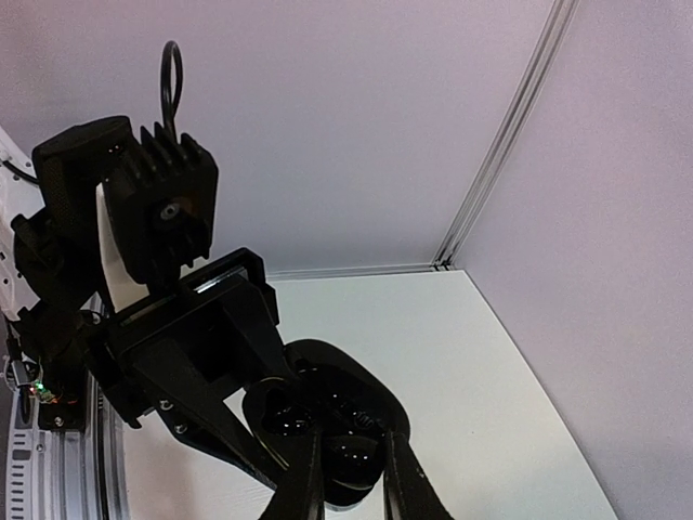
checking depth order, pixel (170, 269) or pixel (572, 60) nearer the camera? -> pixel (170, 269)
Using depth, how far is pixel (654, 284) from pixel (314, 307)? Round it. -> 0.56 meters
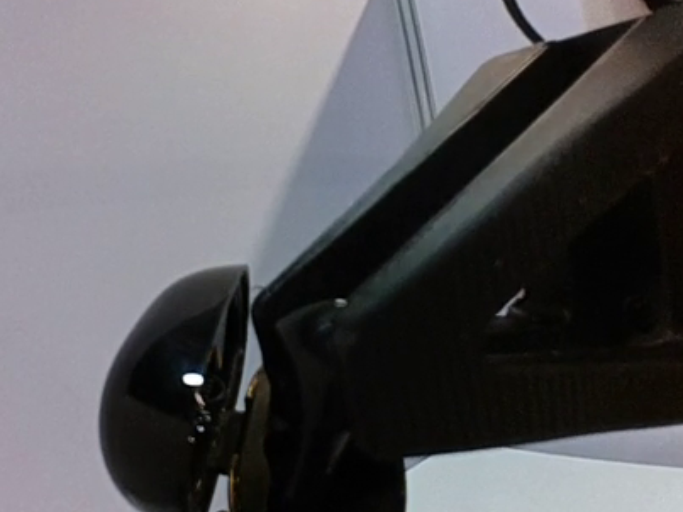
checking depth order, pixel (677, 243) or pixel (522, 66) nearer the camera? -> pixel (677, 243)
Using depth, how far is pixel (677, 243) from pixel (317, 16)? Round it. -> 0.88 meters
